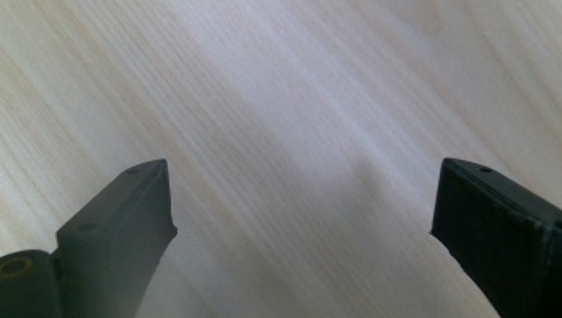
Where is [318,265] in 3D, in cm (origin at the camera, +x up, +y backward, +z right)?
(-4.0, -13.4, 1.4)

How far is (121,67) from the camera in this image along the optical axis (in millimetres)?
131

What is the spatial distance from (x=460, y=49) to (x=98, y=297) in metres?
0.142

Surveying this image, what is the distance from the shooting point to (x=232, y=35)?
0.435 ft

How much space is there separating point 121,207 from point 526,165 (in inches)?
5.62

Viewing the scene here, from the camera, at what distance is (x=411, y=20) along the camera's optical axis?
0.136m

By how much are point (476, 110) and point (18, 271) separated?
147mm

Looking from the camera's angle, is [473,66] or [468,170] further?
[473,66]

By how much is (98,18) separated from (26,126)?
1.91 inches

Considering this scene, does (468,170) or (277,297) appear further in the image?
(277,297)

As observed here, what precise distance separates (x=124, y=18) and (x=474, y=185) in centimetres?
12.9

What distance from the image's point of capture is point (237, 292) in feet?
0.437

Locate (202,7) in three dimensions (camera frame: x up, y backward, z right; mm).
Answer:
(57, -132, -30)

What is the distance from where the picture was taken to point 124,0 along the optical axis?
131 millimetres

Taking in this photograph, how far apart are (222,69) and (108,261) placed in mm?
88

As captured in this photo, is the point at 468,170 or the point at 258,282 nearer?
the point at 468,170

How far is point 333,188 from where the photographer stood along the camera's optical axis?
0.134m

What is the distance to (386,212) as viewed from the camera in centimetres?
13.5

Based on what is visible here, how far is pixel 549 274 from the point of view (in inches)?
2.51

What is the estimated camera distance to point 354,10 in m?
0.135

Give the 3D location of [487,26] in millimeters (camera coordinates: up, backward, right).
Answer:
(51, -136, 79)
